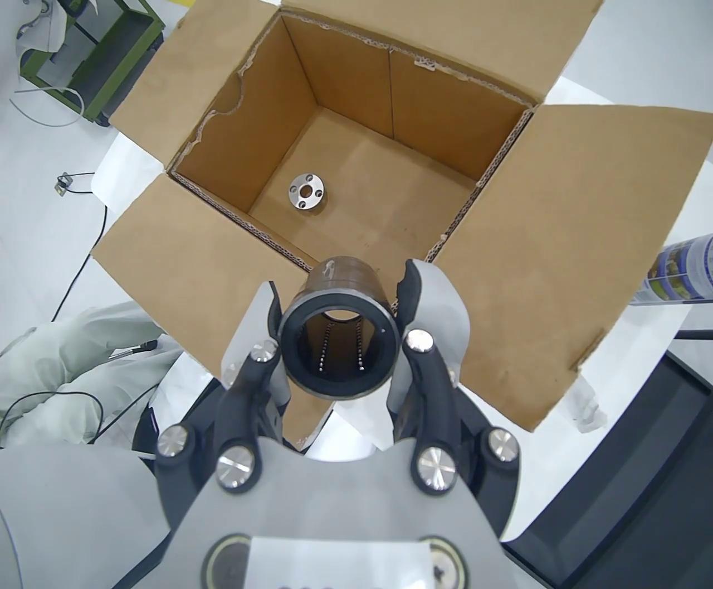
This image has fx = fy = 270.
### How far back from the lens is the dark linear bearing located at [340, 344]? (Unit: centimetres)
About 12.6 cm

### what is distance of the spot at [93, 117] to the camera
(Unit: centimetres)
About 125.6 cm

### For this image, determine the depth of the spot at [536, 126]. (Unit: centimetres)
About 20.5 cm

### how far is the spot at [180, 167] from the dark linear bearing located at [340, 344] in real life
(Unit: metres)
About 0.307 m

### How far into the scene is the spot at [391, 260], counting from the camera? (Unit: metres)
About 0.382 m

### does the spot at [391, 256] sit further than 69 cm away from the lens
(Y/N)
N

